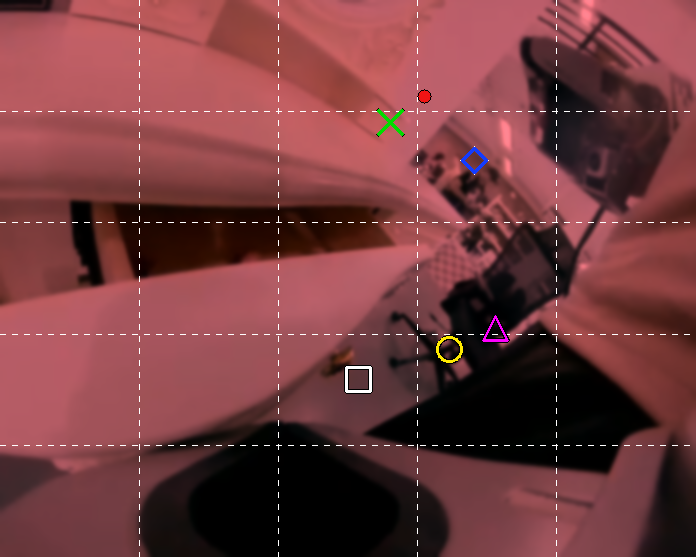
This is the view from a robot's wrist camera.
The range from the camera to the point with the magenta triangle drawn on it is 5.1 ft.
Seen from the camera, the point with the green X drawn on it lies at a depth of 2.0 ft.
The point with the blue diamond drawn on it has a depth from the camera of 15.9 ft.
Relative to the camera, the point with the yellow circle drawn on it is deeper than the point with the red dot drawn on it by 2.5 ft.
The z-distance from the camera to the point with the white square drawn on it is 4.0 ft.
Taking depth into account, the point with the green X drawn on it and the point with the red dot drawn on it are 1.2 ft apart.
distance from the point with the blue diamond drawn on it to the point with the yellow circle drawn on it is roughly 15.4 ft
